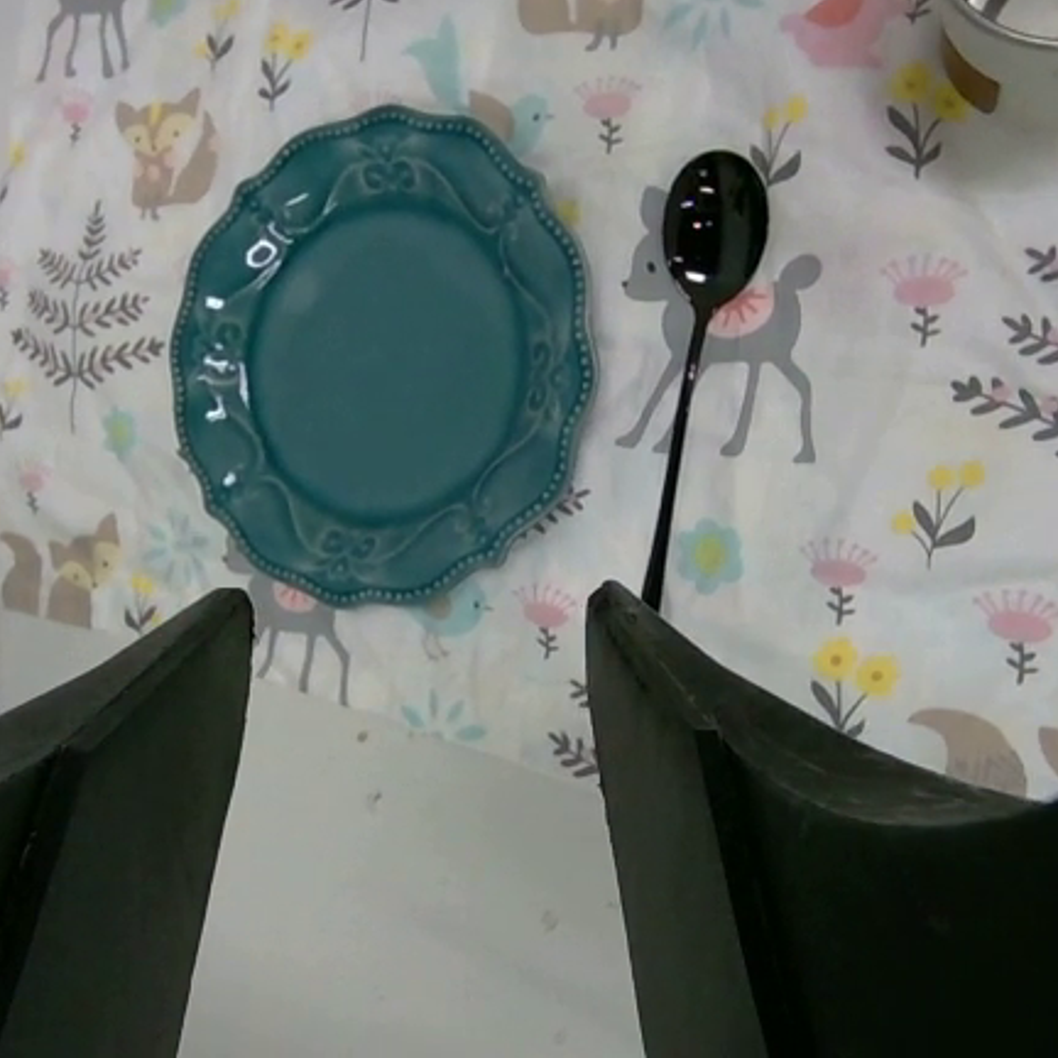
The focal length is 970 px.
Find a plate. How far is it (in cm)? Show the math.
Pixel: (383, 353)
Edges: (366, 112), (398, 601)
Size in pixels = sqrt((398 - 366)**2 + (601 - 112)**2) = 490 px
Physical size ~ 20.2 cm
Depth = focal length * physical size / size in pixels = 970 * 20.2 / 490 = 40.0 cm
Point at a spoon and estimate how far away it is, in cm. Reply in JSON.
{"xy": [716, 211], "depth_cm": 33.6}
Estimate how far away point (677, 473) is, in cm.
35.7
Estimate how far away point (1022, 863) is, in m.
0.040
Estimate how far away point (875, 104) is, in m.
0.327
